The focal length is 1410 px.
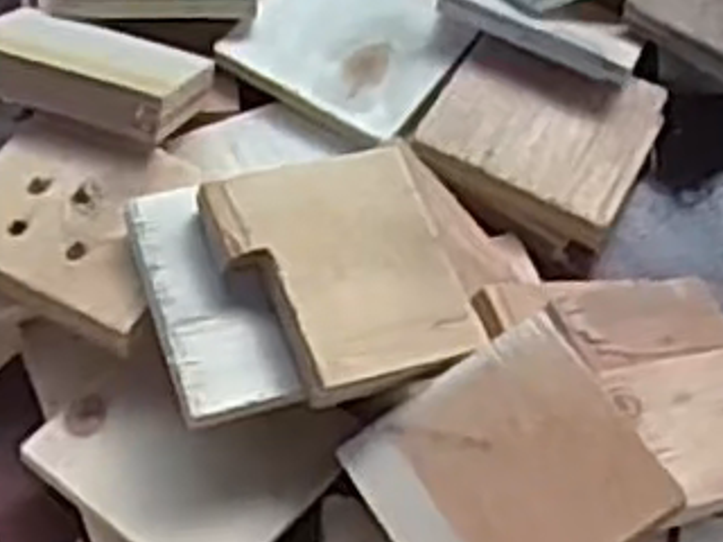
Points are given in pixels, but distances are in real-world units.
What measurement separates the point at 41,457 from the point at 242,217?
4.40 inches

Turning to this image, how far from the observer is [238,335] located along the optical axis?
1.672 ft

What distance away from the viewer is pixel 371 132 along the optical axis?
1.968ft

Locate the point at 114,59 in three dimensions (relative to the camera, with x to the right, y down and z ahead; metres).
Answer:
(-0.102, -0.087, 0.574)

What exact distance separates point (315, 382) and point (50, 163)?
0.145m

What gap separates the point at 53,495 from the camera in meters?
0.516

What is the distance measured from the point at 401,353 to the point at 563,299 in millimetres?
72

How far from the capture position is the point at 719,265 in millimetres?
615

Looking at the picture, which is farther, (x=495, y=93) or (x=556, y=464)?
(x=495, y=93)

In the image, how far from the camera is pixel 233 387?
1.642ft

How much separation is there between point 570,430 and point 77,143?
226mm

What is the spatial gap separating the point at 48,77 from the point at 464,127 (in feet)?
0.576

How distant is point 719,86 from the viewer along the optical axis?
2.079 ft

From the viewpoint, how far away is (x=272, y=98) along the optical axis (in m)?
0.613

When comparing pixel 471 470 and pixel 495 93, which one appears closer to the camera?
pixel 471 470

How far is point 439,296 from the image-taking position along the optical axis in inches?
20.76

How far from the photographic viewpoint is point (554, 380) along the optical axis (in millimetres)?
497

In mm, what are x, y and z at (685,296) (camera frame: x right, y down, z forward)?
(129, 10, 570)

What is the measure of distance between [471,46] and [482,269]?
12.2cm

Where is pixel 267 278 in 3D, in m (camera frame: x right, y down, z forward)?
(-0.034, 0.003, 0.517)
